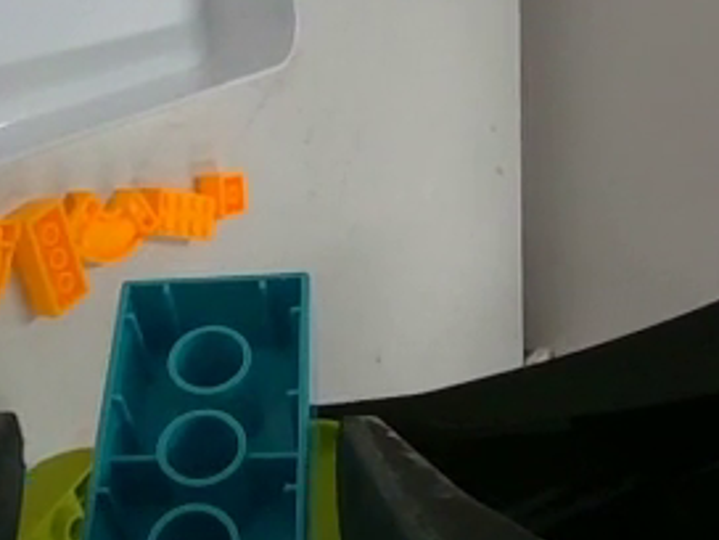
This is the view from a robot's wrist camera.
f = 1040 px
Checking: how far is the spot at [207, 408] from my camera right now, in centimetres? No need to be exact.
It's about 16 centimetres away.
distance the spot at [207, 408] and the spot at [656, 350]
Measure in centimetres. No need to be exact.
About 8 centimetres.
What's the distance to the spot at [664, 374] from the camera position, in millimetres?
It's roughly 185 millimetres from the lens.
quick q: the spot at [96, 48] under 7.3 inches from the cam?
nope
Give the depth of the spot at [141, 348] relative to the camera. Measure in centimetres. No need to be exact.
17 centimetres.
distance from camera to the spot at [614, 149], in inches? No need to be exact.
28 inches from the camera.
